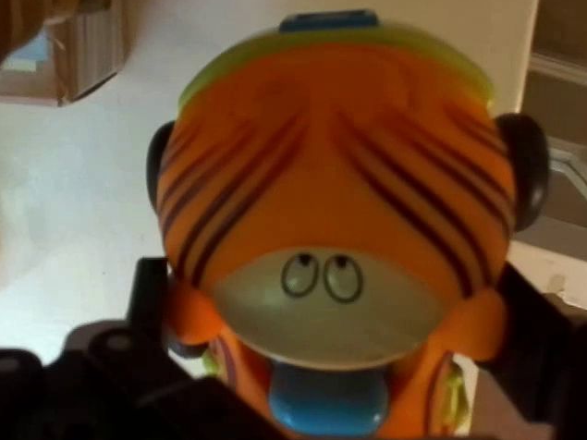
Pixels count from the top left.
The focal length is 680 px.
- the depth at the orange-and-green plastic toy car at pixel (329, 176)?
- Looks like 13.5 cm.
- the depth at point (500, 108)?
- Looks like 22.1 cm.
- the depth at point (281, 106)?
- Looks like 13.9 cm.
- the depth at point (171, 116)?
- Looks like 22.8 cm.
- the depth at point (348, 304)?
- Looks like 13.7 cm.
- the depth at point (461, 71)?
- Looks like 14.8 cm.
